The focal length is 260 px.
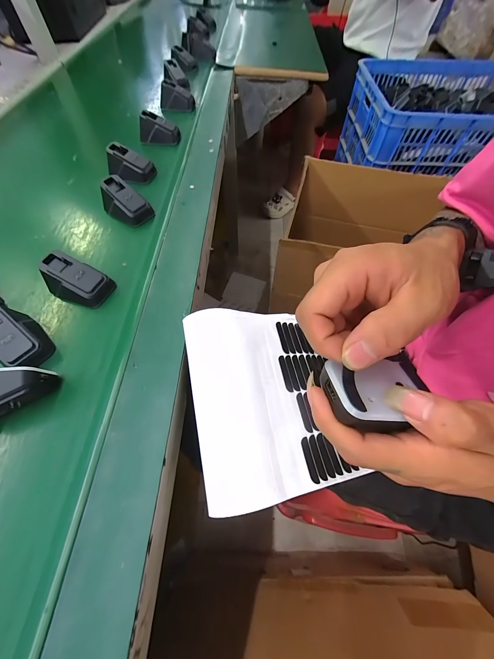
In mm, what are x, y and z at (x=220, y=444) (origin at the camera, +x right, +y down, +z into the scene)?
(-22, 93, 210)

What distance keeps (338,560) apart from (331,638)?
0.219 meters

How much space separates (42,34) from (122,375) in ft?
3.208

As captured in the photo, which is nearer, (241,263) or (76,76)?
(76,76)

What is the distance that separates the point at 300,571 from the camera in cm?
57.3

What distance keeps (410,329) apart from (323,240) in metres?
0.868

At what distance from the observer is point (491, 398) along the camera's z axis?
0.857 feet

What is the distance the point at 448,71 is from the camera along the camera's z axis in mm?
812

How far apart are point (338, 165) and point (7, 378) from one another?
0.834 m

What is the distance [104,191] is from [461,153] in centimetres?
87.6

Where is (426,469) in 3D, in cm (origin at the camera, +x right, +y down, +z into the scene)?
(9.6, 7.5, 13.8)

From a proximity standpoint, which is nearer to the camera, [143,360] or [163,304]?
[143,360]

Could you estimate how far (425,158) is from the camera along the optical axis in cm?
69.6

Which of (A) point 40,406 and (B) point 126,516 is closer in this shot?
(B) point 126,516

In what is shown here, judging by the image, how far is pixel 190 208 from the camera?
37.8 cm

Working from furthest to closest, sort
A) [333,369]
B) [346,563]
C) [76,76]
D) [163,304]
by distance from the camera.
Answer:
[76,76] → [346,563] → [163,304] → [333,369]

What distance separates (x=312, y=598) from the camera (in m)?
0.470

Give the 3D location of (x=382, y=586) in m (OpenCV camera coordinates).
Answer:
(0.264, 0.500, 0.503)

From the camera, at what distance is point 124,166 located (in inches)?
15.64

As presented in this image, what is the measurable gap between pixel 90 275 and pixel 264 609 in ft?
2.002

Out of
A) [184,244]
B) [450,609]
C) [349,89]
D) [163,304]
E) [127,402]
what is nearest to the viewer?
[127,402]

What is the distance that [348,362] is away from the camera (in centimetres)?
14.7

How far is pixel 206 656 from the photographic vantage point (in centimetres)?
38.1
